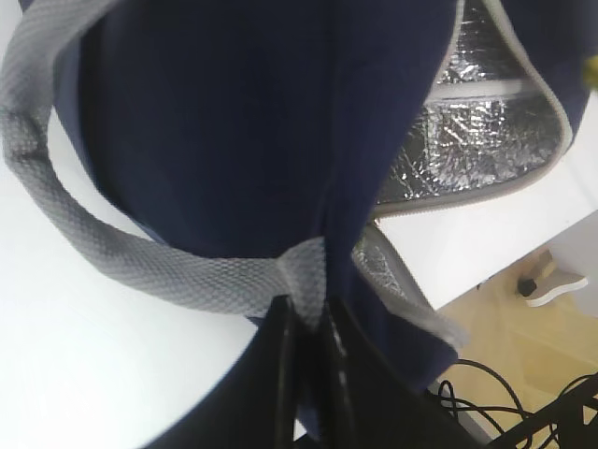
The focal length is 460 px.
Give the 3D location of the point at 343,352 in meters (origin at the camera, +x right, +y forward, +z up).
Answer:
(0.008, 0.088, -0.027)

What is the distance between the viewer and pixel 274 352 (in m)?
0.088

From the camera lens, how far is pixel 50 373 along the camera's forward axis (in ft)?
0.848

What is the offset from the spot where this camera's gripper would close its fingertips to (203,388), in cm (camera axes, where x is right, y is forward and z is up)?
(-6.3, 17.1, -8.2)

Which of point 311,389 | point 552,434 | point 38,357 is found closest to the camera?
point 311,389

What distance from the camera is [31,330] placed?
25.4 cm

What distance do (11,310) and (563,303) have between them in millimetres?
1674

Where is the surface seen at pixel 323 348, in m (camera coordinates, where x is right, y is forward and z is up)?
(0.005, 0.093, -0.028)

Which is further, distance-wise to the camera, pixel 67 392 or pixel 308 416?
pixel 67 392

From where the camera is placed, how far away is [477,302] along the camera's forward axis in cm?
140.8

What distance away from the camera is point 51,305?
0.257 meters

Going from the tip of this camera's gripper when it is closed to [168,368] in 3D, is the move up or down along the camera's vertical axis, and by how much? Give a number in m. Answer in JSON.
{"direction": "down", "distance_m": 0.066}

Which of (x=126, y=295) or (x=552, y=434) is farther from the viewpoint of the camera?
(x=552, y=434)

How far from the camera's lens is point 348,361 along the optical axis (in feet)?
0.278

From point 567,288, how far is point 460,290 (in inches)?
50.07

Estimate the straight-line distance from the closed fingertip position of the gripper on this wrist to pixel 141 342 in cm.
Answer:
19.0

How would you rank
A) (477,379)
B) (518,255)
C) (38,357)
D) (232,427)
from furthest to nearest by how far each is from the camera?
(477,379)
(518,255)
(38,357)
(232,427)

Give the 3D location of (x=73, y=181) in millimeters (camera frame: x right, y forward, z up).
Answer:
(-127, 260, 16)

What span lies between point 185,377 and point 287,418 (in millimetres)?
240

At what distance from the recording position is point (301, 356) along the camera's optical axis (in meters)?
0.104

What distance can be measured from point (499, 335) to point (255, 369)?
5.078 ft

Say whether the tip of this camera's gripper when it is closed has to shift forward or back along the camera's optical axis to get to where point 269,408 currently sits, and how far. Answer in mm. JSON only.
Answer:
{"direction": "back", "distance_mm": 50}

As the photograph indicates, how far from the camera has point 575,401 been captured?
22.28 inches

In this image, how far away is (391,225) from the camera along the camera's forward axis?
33.8 centimetres

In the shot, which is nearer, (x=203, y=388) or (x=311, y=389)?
(x=311, y=389)

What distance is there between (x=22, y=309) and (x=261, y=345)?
21.7 cm

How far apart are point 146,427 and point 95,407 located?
0.033 metres
